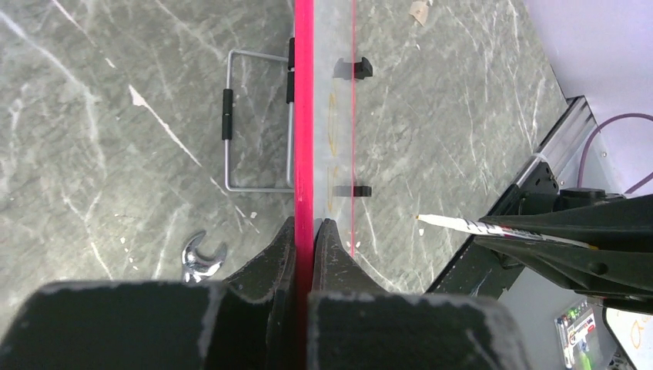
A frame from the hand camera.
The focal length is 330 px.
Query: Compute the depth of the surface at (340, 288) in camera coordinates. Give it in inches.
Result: That's 2.9 in.
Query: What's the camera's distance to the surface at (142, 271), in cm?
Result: I'd estimate 32.2 cm.
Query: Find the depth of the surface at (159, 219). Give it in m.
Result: Estimated at 0.328 m.
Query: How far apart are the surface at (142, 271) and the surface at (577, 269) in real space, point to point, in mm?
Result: 360 mm
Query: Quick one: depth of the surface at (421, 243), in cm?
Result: It's 47.8 cm away.
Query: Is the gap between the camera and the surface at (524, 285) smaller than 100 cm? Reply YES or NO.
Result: YES
